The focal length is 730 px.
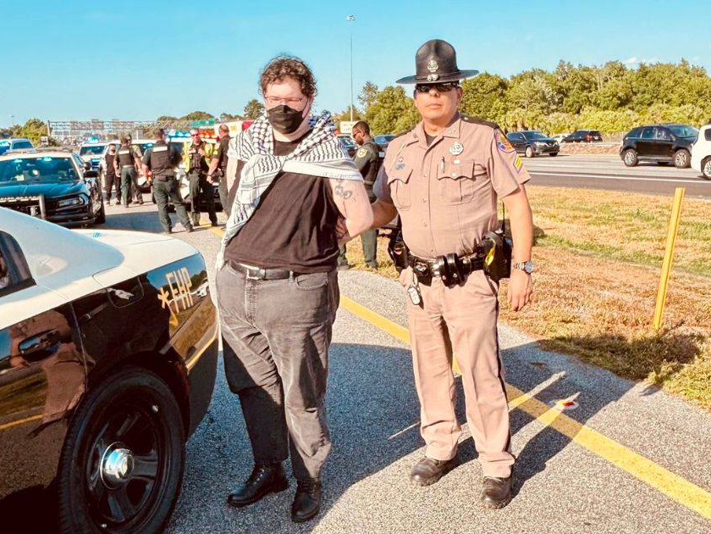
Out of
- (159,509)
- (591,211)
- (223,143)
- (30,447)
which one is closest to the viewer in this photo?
(30,447)

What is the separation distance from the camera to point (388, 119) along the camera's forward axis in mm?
77902

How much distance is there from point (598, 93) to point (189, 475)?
72.3 metres

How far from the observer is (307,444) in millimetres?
3124

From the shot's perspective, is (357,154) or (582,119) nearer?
(357,154)

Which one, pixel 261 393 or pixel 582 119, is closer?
pixel 261 393

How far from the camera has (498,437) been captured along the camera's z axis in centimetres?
331

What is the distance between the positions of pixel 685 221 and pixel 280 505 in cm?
1208

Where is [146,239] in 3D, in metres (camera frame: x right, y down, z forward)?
(-1.00, -0.13, 3.46)

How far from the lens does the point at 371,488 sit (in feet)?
11.2

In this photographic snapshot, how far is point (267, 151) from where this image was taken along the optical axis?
2.96 meters

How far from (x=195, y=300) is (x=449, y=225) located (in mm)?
1207

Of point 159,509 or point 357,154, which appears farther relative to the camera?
point 357,154

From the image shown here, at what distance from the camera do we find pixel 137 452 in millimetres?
2834

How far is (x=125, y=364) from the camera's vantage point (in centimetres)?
274

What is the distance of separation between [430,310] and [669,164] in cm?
3002

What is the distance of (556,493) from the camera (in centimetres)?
332

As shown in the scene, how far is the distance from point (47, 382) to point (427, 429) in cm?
186

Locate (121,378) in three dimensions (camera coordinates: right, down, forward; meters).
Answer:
(-0.86, 0.41, 2.66)

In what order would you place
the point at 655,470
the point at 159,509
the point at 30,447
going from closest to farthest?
the point at 30,447 < the point at 159,509 < the point at 655,470

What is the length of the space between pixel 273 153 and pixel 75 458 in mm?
1365

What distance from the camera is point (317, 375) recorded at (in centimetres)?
311

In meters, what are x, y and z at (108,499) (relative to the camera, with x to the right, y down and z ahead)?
(-0.91, 0.86, 2.68)
